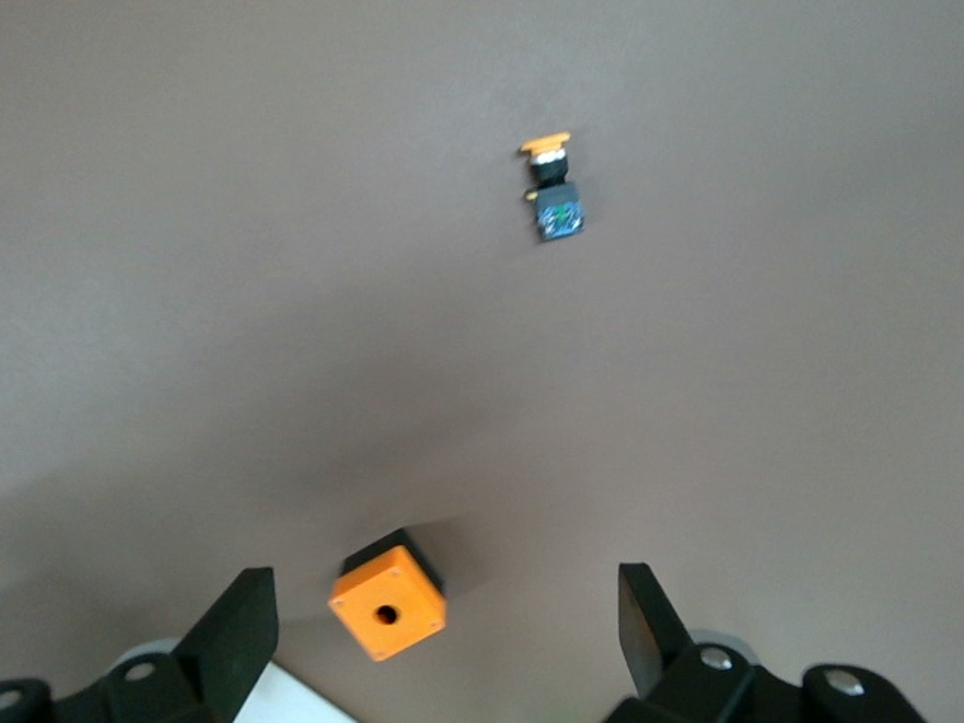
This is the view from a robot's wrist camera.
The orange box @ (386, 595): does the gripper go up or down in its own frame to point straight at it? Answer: Down
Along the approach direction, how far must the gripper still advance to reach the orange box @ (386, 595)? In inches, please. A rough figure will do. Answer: Around 13 inches
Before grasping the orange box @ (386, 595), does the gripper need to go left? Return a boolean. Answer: True
